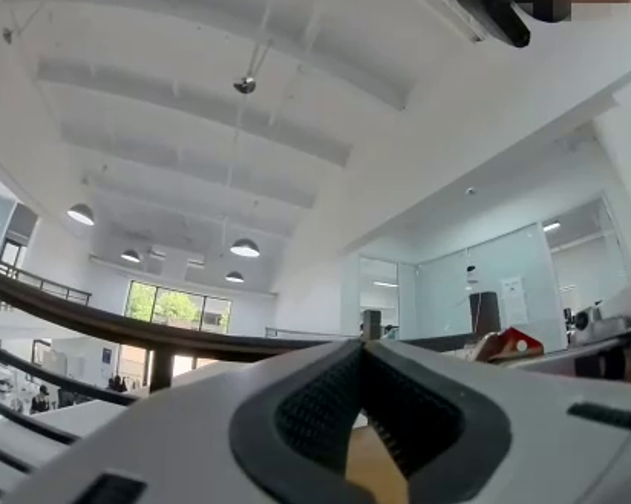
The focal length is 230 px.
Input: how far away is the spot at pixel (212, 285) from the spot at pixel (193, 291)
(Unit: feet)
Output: 2.7 feet.
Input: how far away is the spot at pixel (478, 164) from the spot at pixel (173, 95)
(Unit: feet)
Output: 12.8 feet.
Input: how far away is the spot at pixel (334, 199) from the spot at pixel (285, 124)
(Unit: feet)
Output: 4.8 feet.
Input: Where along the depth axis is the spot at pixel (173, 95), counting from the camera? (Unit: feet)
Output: 9.0 feet.
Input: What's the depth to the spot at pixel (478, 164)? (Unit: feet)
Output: 4.5 feet.
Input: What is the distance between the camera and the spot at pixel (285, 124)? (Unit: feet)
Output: 10.4 feet.
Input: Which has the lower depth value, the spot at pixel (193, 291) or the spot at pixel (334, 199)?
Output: The spot at pixel (334, 199).
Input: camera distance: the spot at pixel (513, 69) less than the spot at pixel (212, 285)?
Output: Yes.
